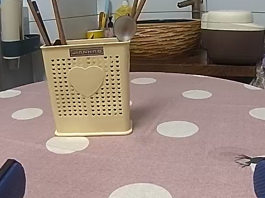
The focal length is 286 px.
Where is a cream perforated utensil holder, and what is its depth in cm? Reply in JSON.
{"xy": [90, 87], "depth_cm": 44.7}
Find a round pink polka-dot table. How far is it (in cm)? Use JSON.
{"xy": [138, 177], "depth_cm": 34.3}
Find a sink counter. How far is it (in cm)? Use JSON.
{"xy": [184, 52], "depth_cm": 111.0}
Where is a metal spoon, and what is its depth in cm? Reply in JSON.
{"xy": [125, 28], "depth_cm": 43.8}
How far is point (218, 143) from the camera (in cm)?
42.0
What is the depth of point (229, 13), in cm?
91.1
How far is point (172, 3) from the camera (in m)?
1.42
